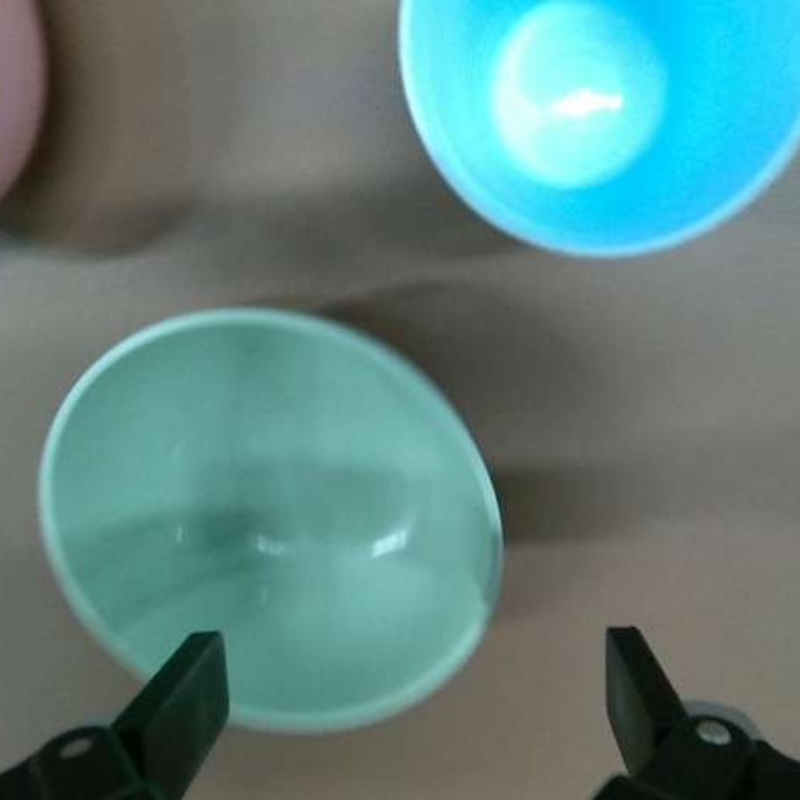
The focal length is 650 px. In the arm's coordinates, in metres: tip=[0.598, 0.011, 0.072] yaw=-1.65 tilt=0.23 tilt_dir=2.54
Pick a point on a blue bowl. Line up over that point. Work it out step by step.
Blue bowl: pixel (602, 125)
Where the gripper would land: (443, 537)
Error right in the image ≈ 0.046 m
Error up in the image ≈ 0.126 m
Image right, in the arm's axes = (cos(yaw), sin(yaw)) = (cos(-1.65), sin(-1.65)) = (-0.079, -0.997)
Image up, in the arm's axes = (-sin(yaw), cos(yaw)) = (0.997, -0.079)
Move = error right * image right + error up * image up = 0.046 * (-0.079, -0.997) + 0.126 * (0.997, -0.079) = (0.122, -0.056) m
New position = tip + move = (0.598, 0.011) + (0.122, -0.056) = (0.720, -0.045) m
Length of the move = sqrt(0.122^2 + (-0.056)^2) = 0.134 m
Lined up before moving (within 0.02 m)? 0.134 >= 0.02, so no
